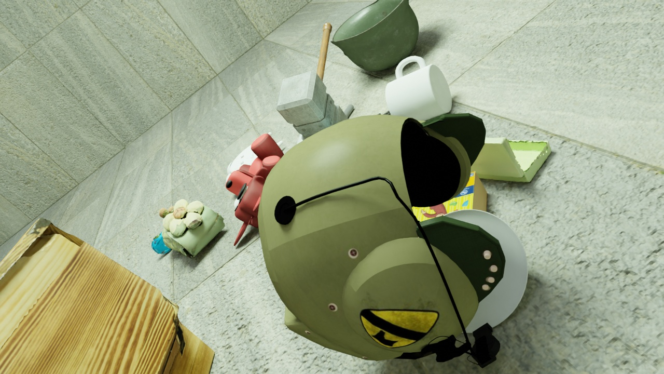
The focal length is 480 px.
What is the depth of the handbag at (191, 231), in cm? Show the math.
Opposite edges: (162, 226), (224, 226)
Physical size ≈ 13.8 cm
Size in pixels = 224 - 162 = 62 px
Distance = focal length * physical size / size in pixels = 480 * 13.8 / 62 = 106.8 cm
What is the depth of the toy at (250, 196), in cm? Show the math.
Opposite edges: (272, 137), (234, 245)
Physical size ≈ 23.5 cm
Size in pixels = sqrt((272 - 234)^2 + (245 - 137)^2) = 114 px
Distance = focal length * physical size / size in pixels = 480 * 23.5 / 114 = 98.9 cm
